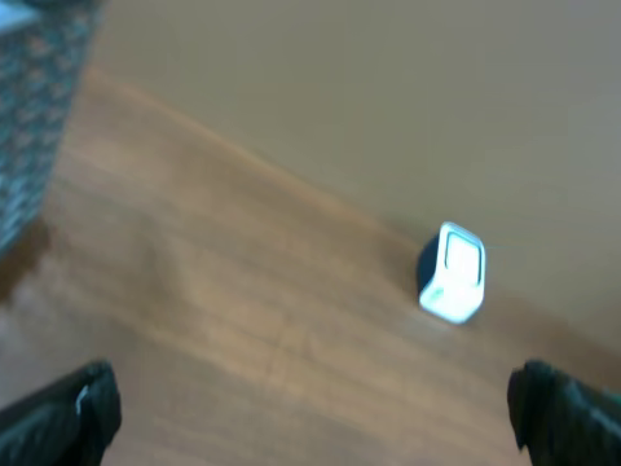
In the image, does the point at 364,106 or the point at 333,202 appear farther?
the point at 333,202

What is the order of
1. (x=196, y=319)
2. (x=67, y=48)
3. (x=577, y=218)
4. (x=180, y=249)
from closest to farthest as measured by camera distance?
(x=67, y=48) → (x=196, y=319) → (x=180, y=249) → (x=577, y=218)

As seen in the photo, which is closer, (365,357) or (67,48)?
(67,48)

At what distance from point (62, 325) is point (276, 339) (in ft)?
0.682

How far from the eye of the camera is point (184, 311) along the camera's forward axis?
439 millimetres

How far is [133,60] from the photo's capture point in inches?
25.02

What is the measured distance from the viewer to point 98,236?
1.483 ft

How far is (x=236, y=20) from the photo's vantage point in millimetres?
577

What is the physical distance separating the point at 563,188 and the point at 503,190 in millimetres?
88

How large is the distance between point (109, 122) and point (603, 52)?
662 millimetres

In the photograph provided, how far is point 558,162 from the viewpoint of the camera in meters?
0.622

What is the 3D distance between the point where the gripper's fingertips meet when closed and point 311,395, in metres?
0.372

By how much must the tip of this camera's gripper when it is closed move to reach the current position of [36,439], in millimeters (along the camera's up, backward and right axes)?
(0, 25, -47)

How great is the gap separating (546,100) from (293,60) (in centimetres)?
35.8

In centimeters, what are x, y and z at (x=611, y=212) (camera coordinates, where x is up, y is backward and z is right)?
(3.2, -65.8, 48.4)

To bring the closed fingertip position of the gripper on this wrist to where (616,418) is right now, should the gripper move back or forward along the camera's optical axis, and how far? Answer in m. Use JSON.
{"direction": "back", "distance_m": 0.030}

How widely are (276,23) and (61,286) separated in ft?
1.380

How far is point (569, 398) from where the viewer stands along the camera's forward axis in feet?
0.249

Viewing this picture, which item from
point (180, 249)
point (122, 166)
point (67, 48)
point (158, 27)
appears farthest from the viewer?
point (158, 27)

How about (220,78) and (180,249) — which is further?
(220,78)

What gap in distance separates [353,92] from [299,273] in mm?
275

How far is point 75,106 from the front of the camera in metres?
0.576

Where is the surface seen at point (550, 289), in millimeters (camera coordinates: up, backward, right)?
(-106, -774, 451)

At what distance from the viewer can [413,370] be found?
1.757ft

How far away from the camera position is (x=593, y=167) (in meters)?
0.617

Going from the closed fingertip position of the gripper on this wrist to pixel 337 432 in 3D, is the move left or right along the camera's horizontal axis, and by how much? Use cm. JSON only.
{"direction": "right", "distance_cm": 2.6}

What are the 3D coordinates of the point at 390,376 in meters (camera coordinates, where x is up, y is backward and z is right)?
(-0.175, -0.511, 0.098)
